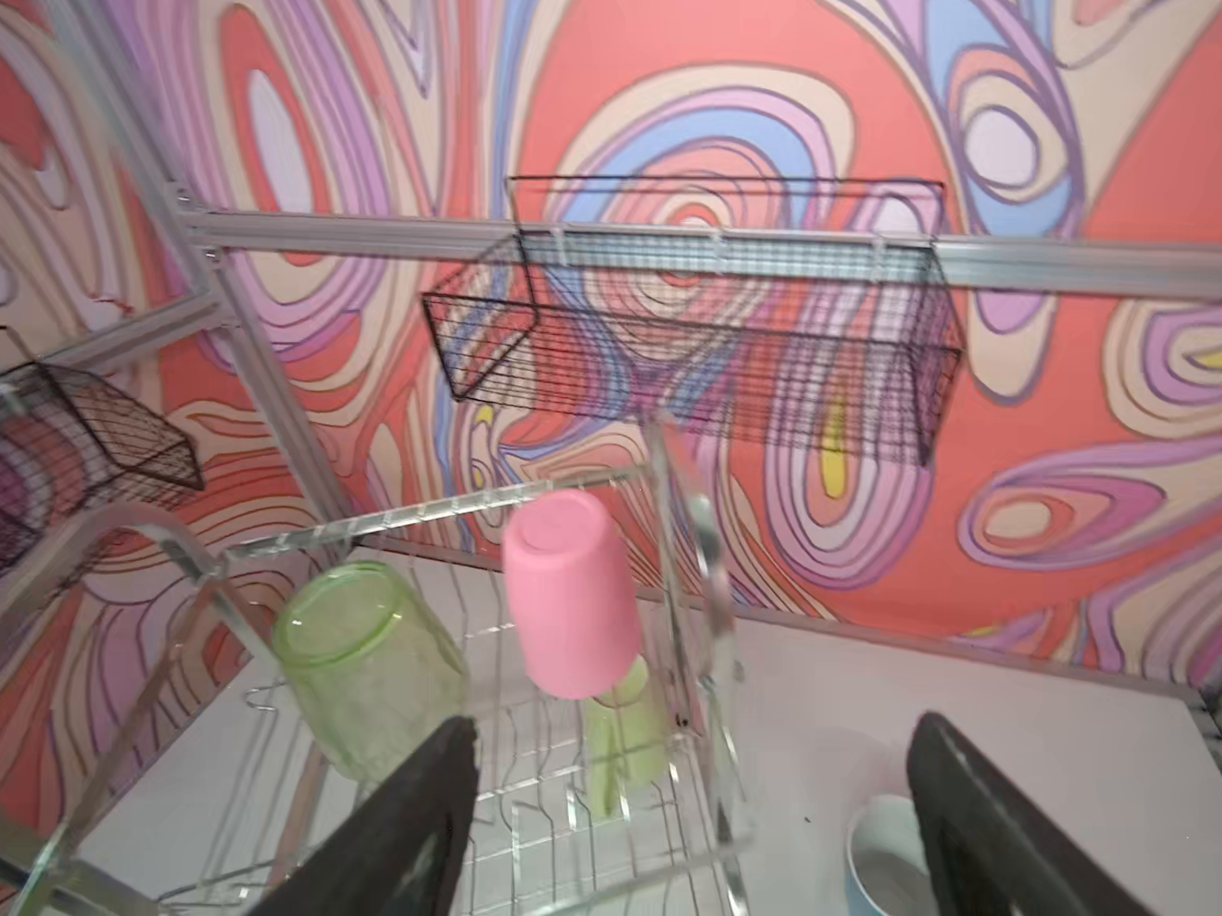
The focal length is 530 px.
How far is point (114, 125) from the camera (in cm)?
54.3
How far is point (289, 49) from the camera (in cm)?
49.9
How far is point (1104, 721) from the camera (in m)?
0.579
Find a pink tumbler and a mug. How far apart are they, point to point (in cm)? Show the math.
Pink tumbler: at (569, 585), depth ≈ 28.2 cm
Mug: at (885, 845), depth ≈ 45.7 cm
Offset in the image plane ≈ 34.8 cm
Depth offset = 45.7 - 28.2 = 17.5 cm
Straight-line distance = √(offset in the image plane² + depth offset²) = √(34.8² + 17.5²) = 39.0 cm
